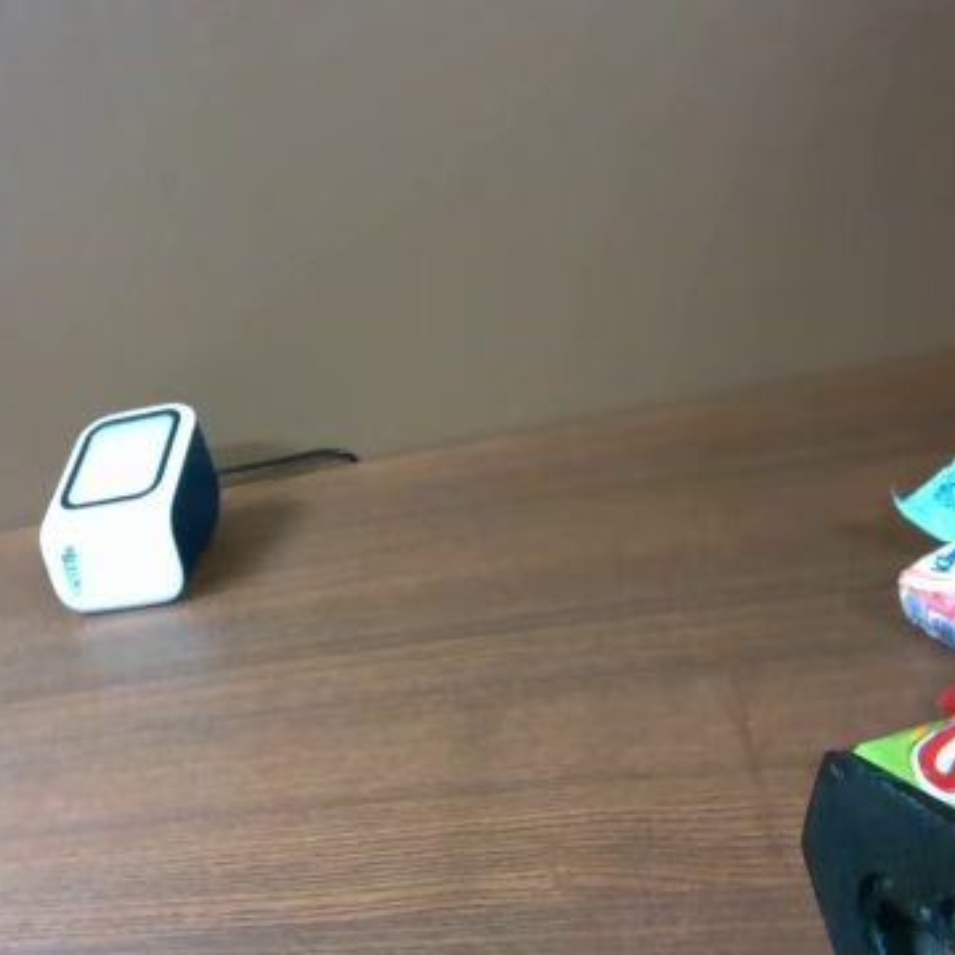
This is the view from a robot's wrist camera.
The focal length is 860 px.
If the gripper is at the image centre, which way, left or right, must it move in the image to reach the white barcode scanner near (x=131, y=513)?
left
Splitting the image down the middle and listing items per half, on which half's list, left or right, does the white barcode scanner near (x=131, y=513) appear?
left
